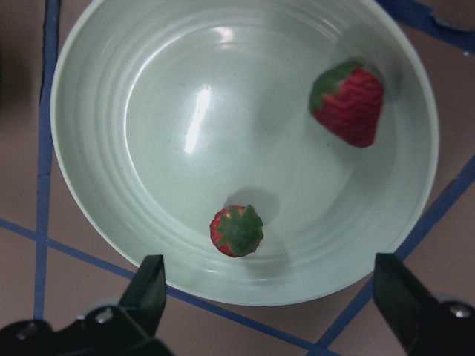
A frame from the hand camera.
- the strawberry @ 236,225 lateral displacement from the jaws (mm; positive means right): -16
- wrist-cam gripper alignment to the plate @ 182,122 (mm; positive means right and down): [-46, -61]
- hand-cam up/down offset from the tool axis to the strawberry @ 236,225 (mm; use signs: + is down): -4
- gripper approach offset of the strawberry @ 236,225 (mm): 37
